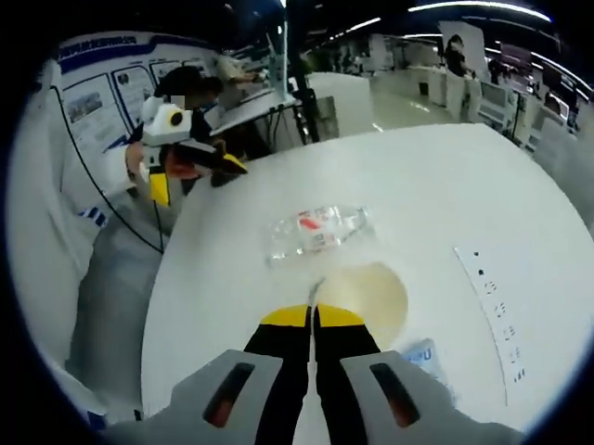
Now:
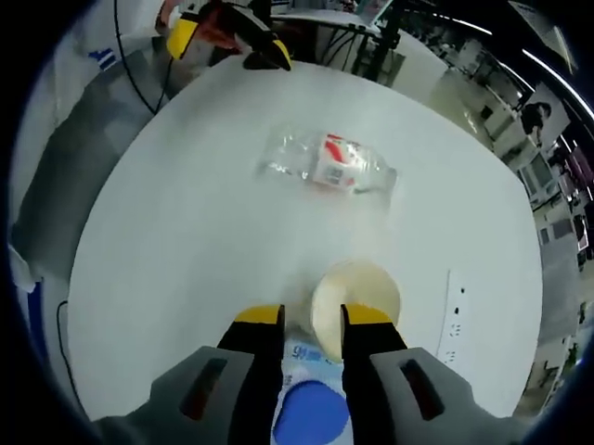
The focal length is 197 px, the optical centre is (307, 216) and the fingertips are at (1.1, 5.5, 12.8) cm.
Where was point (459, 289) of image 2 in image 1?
[473, 254]
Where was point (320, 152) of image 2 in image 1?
[300, 230]
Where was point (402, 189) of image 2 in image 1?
[380, 214]
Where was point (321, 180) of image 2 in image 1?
[312, 247]
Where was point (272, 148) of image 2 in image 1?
[268, 245]
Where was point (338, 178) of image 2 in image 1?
[322, 240]
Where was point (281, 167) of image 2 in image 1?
[280, 254]
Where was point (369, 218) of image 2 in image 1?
[363, 252]
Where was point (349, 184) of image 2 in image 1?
[333, 239]
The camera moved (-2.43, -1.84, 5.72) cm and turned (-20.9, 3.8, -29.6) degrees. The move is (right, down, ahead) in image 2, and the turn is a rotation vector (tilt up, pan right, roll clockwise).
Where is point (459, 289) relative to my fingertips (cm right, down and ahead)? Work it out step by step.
Match in image 1: (473, 254)
Lens distortion: too large to triangulate
Depth ≈ 21.5 cm
Right of the camera ≈ 22.9 cm
Down from the camera ≈ 11.1 cm
Offset = (right, down, depth) - fingertips = (22.9, 11.1, 21.5) - (1.1, 5.5, 12.8) = (21.8, 5.6, 8.7) cm
If I closed now, would that point be between the fingertips? no
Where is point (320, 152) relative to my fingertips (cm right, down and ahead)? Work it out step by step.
Match in image 1: (300, 230)
Lens distortion: small
Corrected for the turn = (300, 230) rotated by (20.9, -3.8, 29.6) degrees = (299, 150)
Parallax in x = 299 - 320 = -21 px
Pixels from centre = 299 - 307 = -8 px
Depth = (focal length × move right - pixels from centre × move ahead) / parallax = (197 × (-2.43) - (-8) × 5.72) / (-21) = (-478.71 - (-45.76)) / (-21) = -432.95 / (-21) = 20.6 cm
Right of the camera ≈ 1.4 cm
Down from the camera ≈ -7.0 cm
Offset = (right, down, depth) - fingertips = (1.4, -7.0, 20.6) - (1.1, 5.5, 12.8) = (0.3, -12.5, 7.8) cm
If I closed now, would that point be between the fingertips? no
